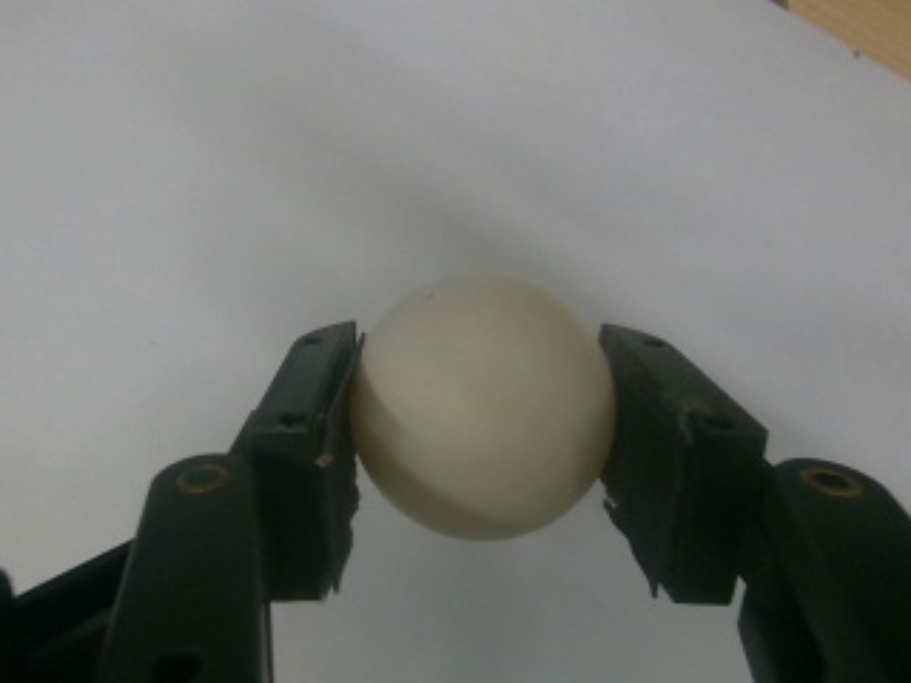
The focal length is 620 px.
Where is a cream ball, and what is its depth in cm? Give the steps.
Position in the image: (482, 414)
Edges: (354, 408), (613, 408)
Size in the image = 613 - 354 = 259 px
Physical size ~ 3.7 cm
Depth = focal length * physical size / size in the image = 620 * 3.7 / 259 = 8.9 cm
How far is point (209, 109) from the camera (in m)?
0.20
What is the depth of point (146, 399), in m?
0.18
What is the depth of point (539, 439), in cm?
8.2
